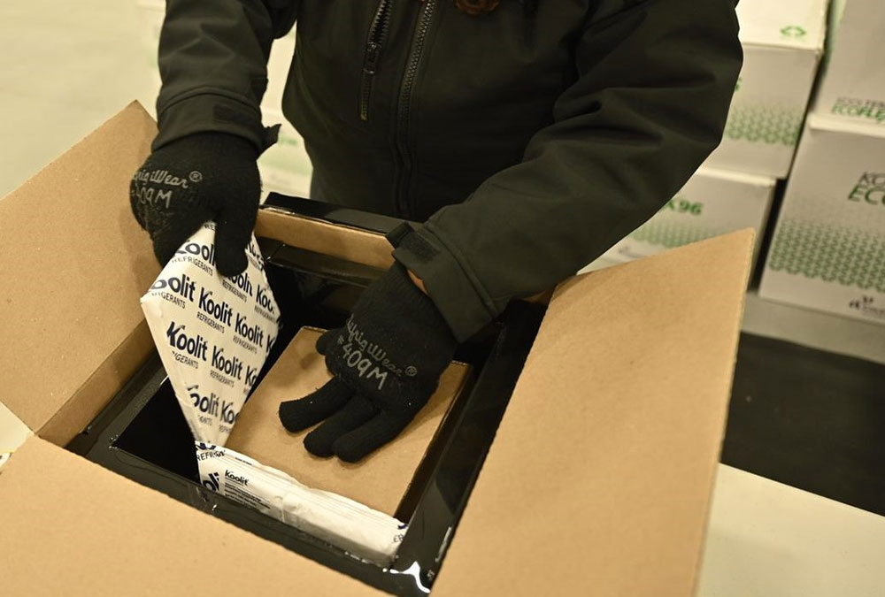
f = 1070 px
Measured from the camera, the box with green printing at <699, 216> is 174 cm away.
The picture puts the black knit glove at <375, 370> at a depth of 91 cm.
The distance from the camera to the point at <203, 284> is 92 cm.
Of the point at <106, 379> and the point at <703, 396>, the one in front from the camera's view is the point at <703, 396>.
